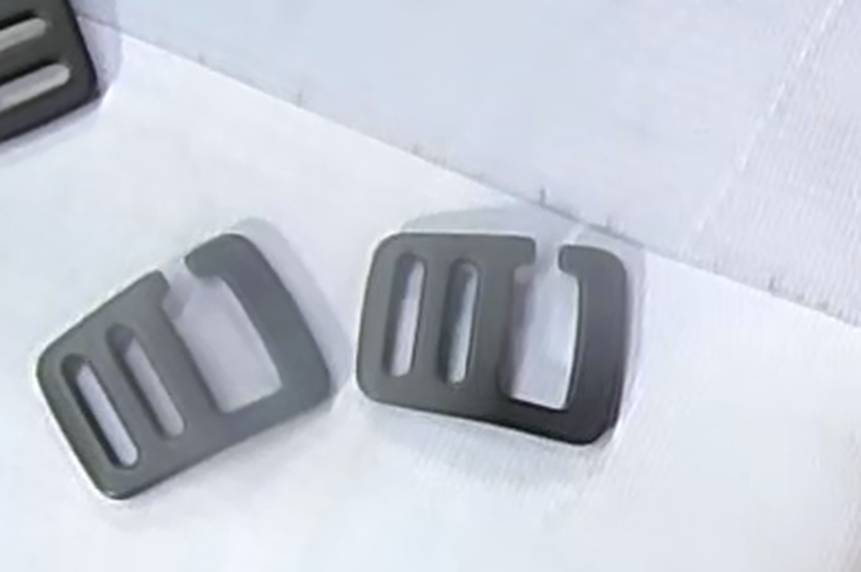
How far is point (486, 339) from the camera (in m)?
0.213
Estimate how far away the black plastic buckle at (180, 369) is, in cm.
21.4
